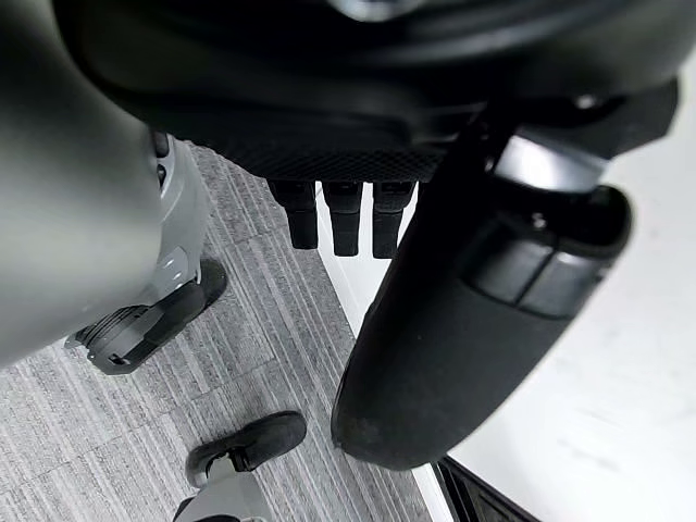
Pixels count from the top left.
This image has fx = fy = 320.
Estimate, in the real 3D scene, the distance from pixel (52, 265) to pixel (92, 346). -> As the crow flies, pixel (52, 265) to pixel (92, 346) is 18.8 cm.
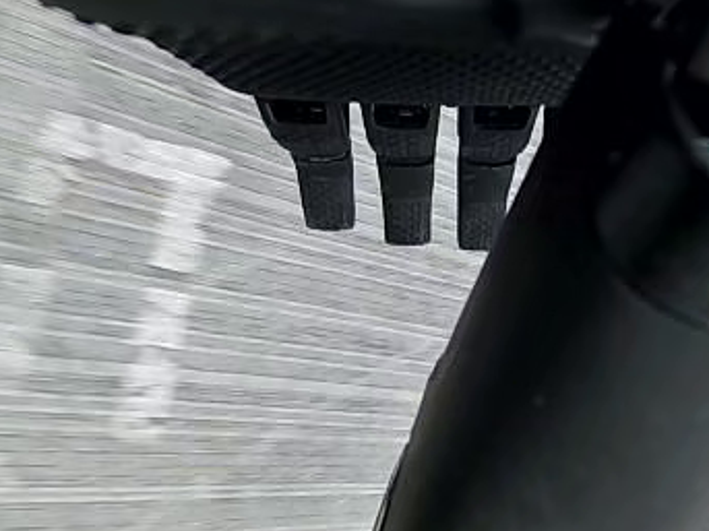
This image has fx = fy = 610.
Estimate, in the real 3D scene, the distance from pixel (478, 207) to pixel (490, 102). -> As the crow flies, pixel (478, 207) to pixel (490, 102) is 7.6 cm.
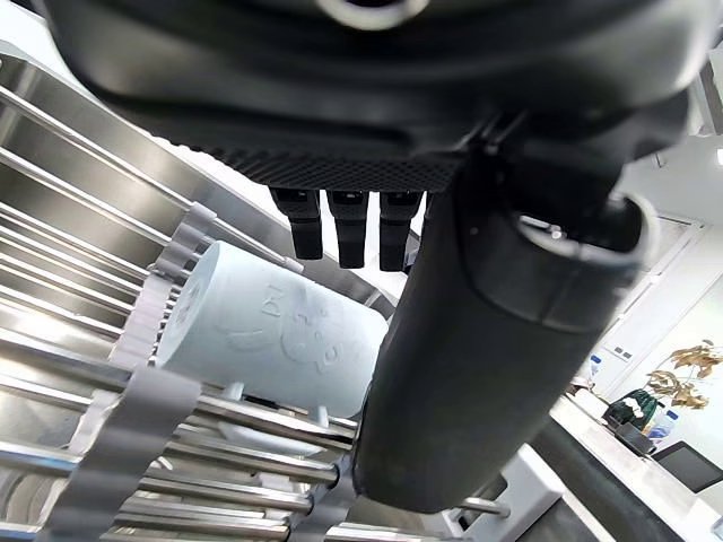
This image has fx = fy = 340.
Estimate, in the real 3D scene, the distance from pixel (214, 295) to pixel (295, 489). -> As the crow flies, pixel (214, 295) to pixel (295, 489) is 9.0 cm.
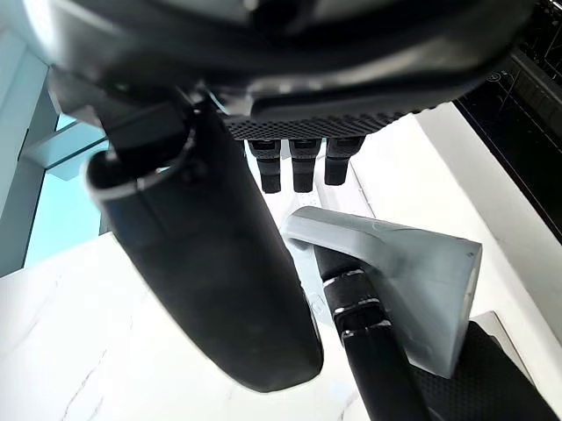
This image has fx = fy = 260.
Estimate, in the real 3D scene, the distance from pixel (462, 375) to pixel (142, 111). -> As the crow flies, pixel (462, 375) to pixel (142, 111) is 14.9 cm.
